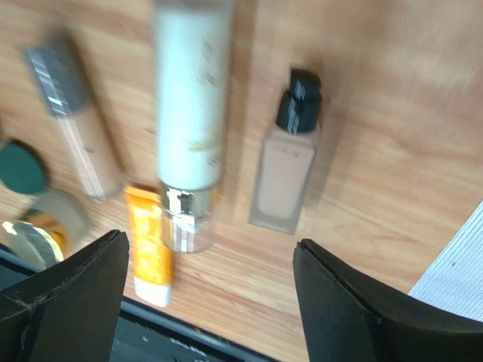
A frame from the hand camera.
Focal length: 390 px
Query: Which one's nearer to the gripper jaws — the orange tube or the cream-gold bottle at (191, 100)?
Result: cream-gold bottle
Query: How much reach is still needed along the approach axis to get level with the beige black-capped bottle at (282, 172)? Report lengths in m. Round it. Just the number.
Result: 0.08
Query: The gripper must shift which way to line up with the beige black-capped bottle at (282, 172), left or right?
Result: right
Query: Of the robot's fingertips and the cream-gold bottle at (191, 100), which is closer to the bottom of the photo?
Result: the robot's fingertips
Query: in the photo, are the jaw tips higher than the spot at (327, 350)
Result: yes
